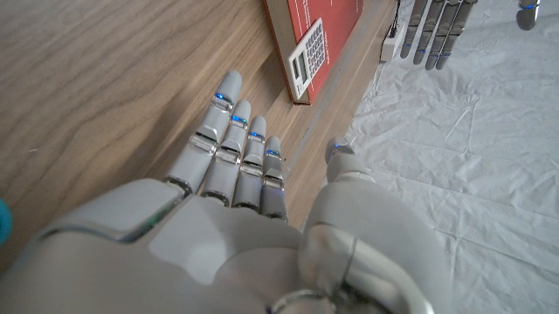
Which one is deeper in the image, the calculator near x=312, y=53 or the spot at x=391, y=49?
the spot at x=391, y=49
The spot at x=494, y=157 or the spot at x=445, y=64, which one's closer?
the spot at x=494, y=157
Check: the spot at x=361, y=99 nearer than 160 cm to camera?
yep
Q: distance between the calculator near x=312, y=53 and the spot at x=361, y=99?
57.6 cm
